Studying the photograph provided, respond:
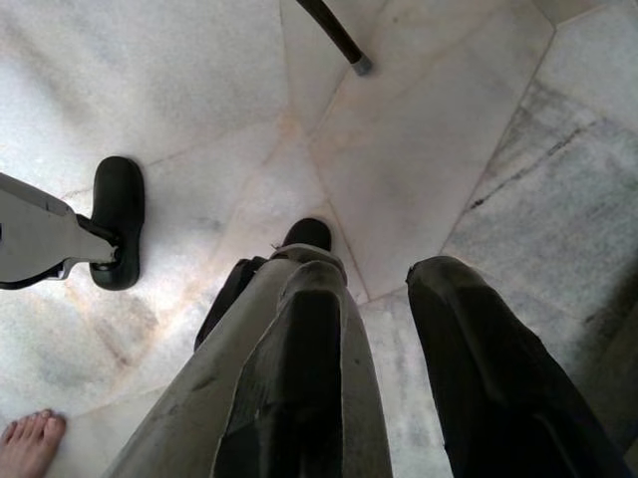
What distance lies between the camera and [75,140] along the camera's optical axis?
1.920 feet

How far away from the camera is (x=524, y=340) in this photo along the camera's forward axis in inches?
2.55

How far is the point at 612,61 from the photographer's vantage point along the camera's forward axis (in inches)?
23.25

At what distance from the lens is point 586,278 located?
62.0cm

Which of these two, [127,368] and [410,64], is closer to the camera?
[410,64]

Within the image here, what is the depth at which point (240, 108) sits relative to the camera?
579 mm

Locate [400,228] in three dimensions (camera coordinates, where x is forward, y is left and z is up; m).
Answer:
(0.607, -0.124, 0.009)

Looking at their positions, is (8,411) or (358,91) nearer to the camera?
(358,91)

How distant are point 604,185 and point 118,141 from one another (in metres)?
0.733

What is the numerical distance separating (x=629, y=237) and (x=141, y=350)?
78.4 centimetres

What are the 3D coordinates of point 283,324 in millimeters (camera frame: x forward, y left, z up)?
(75, 7, -17)

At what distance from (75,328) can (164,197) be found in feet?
0.842

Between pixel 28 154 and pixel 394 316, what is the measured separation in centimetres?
59.8

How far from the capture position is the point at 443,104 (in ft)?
1.931

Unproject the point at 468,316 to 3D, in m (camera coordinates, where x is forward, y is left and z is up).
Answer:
(0.070, -0.026, -0.014)

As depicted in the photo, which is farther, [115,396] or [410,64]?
[115,396]

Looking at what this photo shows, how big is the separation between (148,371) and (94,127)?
0.384 metres

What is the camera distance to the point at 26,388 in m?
0.648

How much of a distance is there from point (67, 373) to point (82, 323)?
0.091 metres

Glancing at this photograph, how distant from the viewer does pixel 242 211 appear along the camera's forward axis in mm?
608

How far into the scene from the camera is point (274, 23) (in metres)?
0.567
